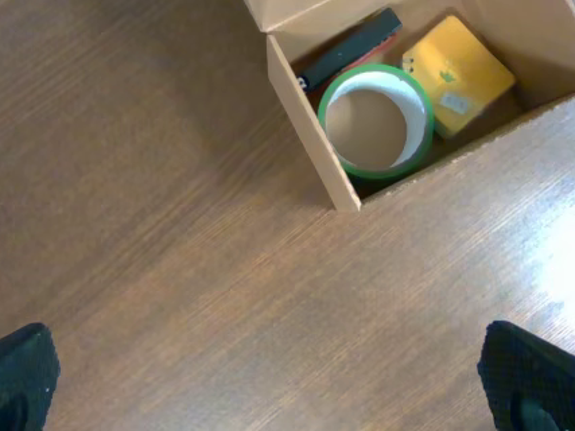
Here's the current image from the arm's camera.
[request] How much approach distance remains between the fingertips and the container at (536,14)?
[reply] 26.4 centimetres
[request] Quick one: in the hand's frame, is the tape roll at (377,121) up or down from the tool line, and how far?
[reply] 4.5 centimetres down
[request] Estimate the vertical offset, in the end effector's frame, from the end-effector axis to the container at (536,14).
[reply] 4.9 centimetres up
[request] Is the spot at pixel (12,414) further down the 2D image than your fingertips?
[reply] yes
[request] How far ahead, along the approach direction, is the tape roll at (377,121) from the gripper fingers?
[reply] 30.5 centimetres
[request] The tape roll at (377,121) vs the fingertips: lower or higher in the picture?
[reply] higher
